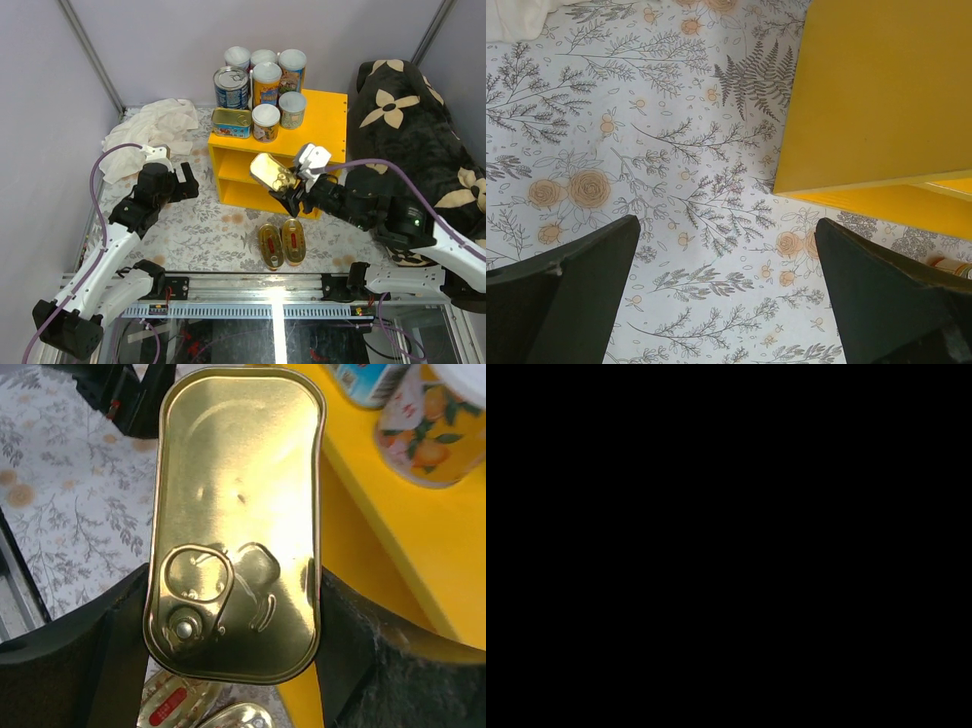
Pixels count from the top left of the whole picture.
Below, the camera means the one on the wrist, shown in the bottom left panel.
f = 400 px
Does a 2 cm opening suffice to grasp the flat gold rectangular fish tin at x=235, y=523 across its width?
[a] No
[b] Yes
a
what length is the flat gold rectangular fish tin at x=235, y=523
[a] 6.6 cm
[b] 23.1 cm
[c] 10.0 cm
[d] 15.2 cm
c
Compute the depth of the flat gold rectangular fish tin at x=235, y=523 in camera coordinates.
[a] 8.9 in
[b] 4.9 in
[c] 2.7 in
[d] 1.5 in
b
